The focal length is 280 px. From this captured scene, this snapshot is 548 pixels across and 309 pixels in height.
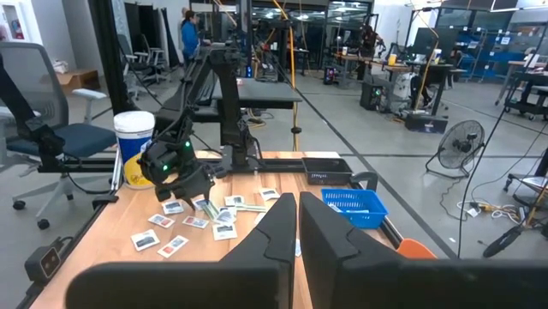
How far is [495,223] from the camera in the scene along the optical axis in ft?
7.146

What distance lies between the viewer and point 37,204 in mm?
2063

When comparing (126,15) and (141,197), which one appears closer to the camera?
(141,197)

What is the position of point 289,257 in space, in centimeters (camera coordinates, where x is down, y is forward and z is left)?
(2.2, 6.0, -0.4)

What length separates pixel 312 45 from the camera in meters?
5.882

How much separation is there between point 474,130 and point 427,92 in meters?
2.252

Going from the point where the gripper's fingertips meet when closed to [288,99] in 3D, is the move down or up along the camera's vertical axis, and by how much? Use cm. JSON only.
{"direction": "up", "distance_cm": 30.8}

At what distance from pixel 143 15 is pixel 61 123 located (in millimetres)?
4497

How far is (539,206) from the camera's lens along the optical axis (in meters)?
2.168

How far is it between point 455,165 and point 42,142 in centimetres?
333.0

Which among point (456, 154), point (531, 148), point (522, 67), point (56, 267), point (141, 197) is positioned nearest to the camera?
point (56, 267)

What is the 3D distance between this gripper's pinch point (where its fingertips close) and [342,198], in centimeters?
70.4

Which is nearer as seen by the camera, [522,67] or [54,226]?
[54,226]

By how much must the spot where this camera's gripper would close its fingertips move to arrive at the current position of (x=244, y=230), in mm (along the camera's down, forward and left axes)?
(163, 567, 77)

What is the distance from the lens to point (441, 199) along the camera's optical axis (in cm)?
248.5

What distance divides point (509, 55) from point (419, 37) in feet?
7.968

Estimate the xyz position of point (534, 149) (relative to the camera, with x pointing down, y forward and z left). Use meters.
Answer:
(-0.082, 3.682, -3.530)

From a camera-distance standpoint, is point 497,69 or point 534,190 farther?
point 497,69

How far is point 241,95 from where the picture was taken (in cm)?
141.4

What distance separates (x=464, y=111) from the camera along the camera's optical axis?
494.2 cm

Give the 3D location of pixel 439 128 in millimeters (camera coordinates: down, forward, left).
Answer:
(-418, 4180, -2552)

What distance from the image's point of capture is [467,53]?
18.293 ft

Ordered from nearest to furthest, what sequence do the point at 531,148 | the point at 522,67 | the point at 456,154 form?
the point at 456,154
the point at 531,148
the point at 522,67

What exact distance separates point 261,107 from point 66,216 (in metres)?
1.648

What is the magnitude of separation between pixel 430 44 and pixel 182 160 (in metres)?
4.835

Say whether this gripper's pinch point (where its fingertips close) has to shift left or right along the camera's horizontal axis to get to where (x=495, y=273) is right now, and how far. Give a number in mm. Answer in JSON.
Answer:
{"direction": "right", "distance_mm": 19}

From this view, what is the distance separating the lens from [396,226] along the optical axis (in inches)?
82.57
